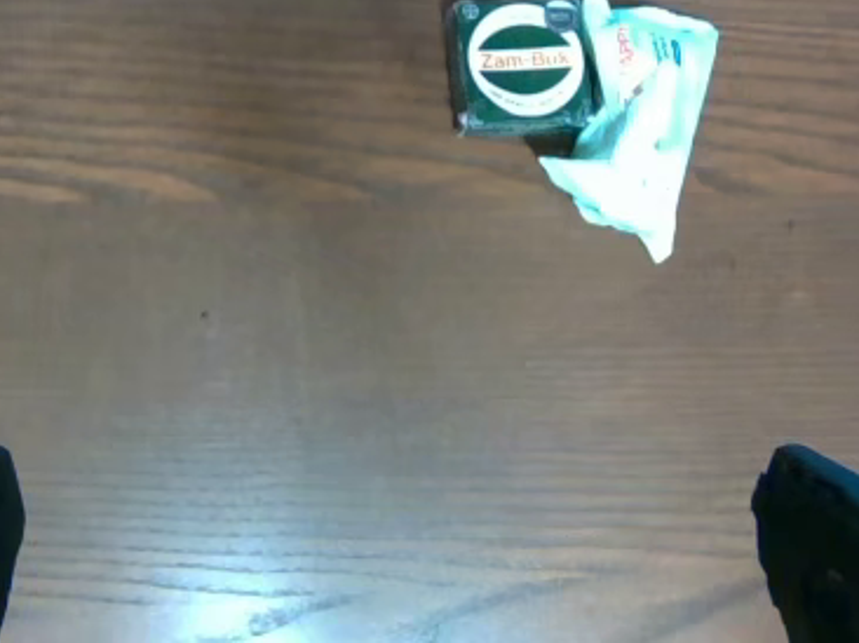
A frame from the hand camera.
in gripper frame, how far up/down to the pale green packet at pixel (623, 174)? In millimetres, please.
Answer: Down 61 millimetres
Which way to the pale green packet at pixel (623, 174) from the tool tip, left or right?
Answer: Right
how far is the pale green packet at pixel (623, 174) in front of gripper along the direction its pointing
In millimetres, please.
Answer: Roughly 250 millimetres
